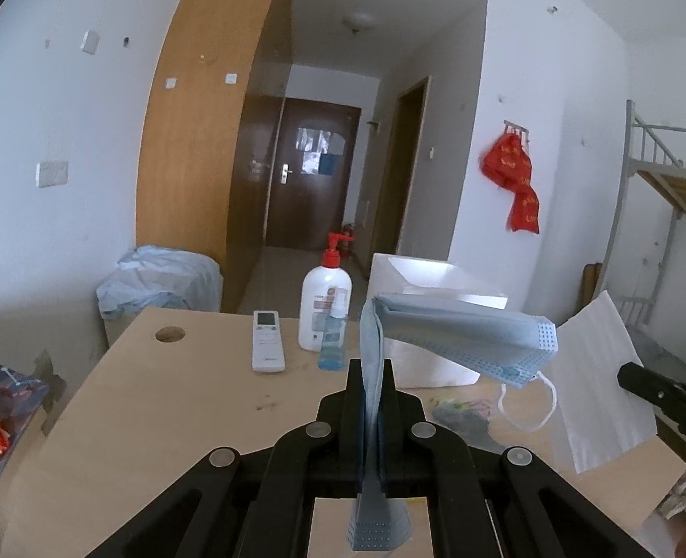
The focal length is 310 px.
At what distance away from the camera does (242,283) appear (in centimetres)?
242.1

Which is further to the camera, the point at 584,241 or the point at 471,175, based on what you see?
the point at 584,241

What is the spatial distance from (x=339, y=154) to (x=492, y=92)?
2.682m

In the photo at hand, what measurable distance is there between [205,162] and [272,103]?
55.49 inches

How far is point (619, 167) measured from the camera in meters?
1.705

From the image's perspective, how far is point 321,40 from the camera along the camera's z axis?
8.564 feet

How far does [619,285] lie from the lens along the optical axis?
169.6cm

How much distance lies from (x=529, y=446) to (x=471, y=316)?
1.207ft

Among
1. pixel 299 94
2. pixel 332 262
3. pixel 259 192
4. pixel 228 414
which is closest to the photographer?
pixel 228 414

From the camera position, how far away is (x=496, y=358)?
114 mm

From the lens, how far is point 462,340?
11.4 centimetres

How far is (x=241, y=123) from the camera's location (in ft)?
4.892

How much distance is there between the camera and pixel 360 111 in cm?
373.3

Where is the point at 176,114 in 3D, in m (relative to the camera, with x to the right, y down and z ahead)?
(-0.925, -0.895, 1.348)

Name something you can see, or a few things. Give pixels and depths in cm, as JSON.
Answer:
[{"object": "pleated blue face mask", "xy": [460, 336], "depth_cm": 11.4}]

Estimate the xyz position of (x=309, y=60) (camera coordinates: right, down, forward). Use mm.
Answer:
(-483, -2762, 3225)

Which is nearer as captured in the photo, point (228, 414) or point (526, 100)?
point (228, 414)

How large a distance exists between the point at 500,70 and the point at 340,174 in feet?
9.107
